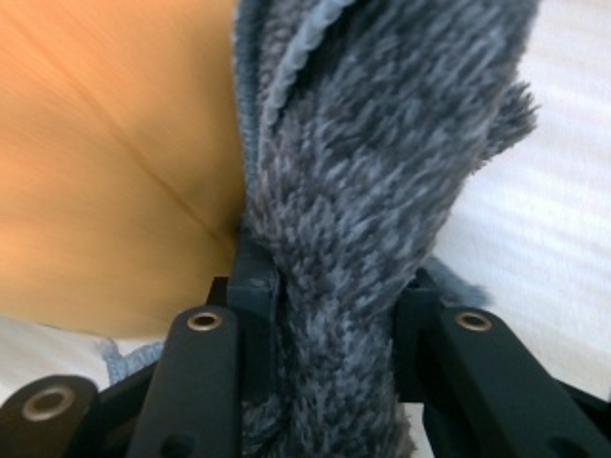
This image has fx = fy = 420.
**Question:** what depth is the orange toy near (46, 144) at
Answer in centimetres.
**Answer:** 8.5 cm or so.

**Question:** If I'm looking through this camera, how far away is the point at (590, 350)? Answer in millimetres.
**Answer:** About 139 mm from the camera.

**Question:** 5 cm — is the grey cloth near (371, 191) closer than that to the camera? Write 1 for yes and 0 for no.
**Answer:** 0

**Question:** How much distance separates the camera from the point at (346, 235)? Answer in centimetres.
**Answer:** Maybe 7.3 cm.

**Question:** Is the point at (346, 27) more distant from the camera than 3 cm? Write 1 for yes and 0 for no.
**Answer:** 1

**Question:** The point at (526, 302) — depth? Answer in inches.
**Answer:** Maybe 5.7 in.

